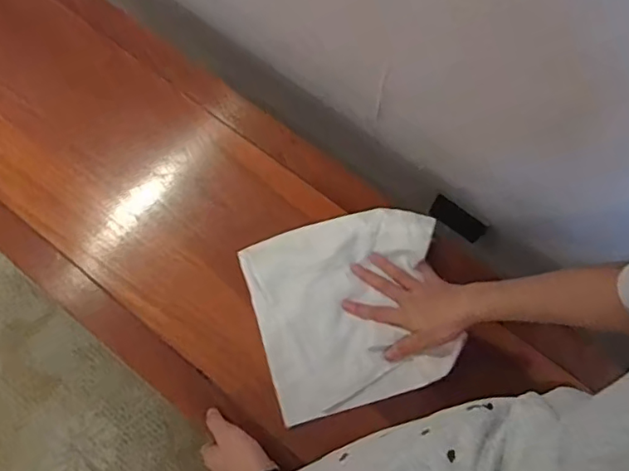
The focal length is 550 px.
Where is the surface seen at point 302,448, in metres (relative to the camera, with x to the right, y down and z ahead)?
(-0.014, 0.251, 0.652)

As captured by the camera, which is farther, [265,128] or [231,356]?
[265,128]

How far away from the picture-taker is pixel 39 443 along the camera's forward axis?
1.08m

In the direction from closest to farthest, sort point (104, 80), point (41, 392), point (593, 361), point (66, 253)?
point (593, 361) → point (66, 253) → point (104, 80) → point (41, 392)

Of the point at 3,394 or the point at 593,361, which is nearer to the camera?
the point at 593,361

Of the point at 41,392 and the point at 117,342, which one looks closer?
the point at 117,342

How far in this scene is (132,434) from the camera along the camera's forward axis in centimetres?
109.5

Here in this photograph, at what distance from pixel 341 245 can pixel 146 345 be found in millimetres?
275

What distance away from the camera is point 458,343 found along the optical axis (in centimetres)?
65.3

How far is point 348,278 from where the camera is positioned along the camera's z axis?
0.71m

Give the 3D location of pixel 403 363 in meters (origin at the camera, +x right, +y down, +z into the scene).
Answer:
(0.108, 0.155, 0.671)

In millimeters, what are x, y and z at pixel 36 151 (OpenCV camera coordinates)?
(-384, -116, 764)

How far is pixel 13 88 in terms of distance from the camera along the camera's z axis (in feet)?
2.62

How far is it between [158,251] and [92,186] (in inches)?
5.31

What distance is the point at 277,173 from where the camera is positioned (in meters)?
0.75

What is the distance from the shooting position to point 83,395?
43.73 inches

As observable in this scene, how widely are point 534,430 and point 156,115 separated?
0.62 meters

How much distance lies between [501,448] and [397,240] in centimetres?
27.6

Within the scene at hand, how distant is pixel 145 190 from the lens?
75.2cm

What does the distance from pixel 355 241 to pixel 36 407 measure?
796mm

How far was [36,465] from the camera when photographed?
1066mm

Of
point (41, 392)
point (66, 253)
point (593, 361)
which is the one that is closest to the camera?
point (593, 361)

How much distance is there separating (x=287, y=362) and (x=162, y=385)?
0.16 meters
